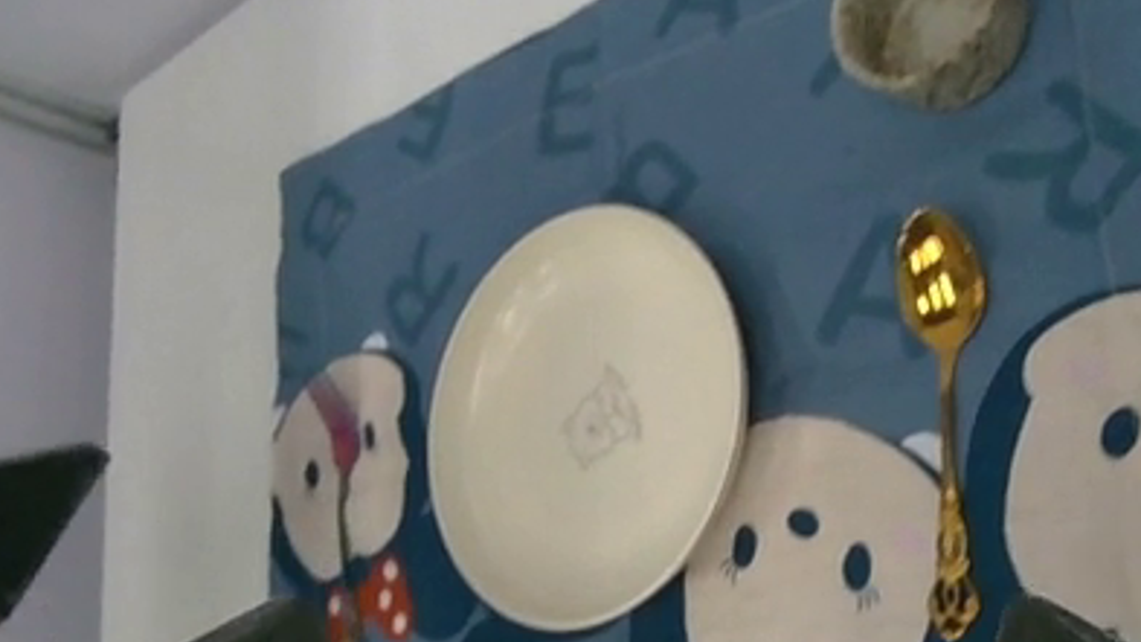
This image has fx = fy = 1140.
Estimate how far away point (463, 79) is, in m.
0.663
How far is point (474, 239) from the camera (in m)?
0.635
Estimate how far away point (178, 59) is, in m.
0.895
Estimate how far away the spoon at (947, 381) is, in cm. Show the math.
True size ≈ 16.3 cm
Edge pixels: (937, 210), (962, 633)
Size in the image = √((962 - 937)² + (633 - 210)²) = 424 px
Distance = focal length · true size / size in the image = 1140 · 16.3 / 424 = 43.8 cm
